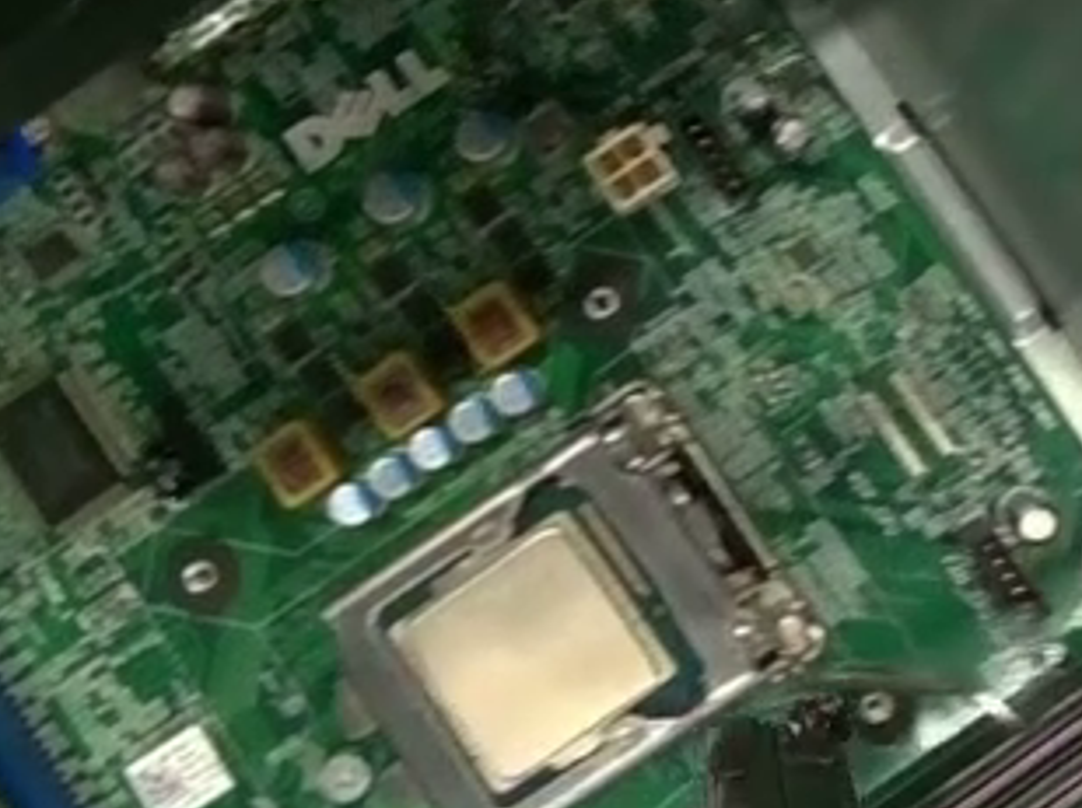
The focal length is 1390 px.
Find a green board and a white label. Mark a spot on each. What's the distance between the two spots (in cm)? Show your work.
Green board: at (267, 211), depth ≈ 21.9 cm
White label: at (183, 774), depth ≈ 21.3 cm
Difference across the image ≈ 8.8 cm
Depth difference = 21.9 − 21.3 = 0.6 cm
Total distance = √(difference across the image² + depth difference²) = √(8.8² + 0.6²) = 8.8 cm
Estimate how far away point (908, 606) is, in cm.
21.5
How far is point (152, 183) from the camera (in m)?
0.218
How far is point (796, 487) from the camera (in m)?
0.216
